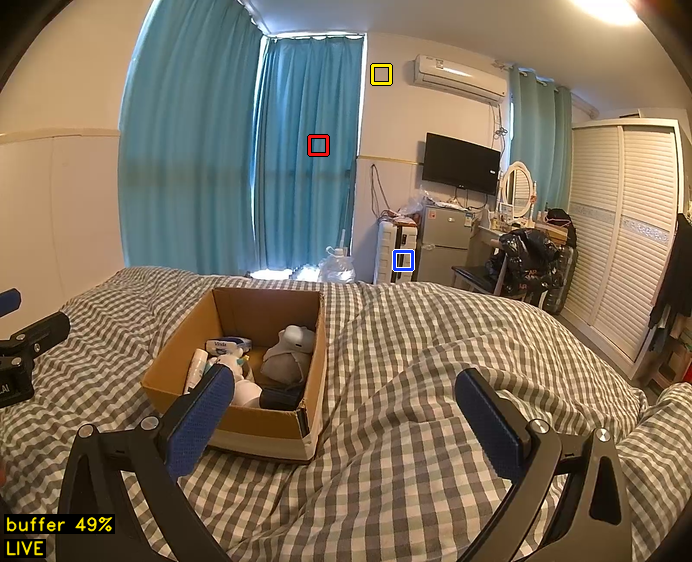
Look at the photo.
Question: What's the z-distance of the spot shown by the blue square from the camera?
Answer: The camera's distance to the spot shown by the blue square comes out to 6.4 feet.

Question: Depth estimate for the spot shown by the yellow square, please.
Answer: In this image, the depth of the spot shown by the yellow square is roughly 6.0 feet.

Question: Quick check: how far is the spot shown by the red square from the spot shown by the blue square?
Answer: The 3D distance between the spot shown by the red square and the spot shown by the blue square comes to 4.1 feet.

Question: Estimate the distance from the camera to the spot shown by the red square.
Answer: The spot shown by the red square appears at a camera distance of 6.9 feet.

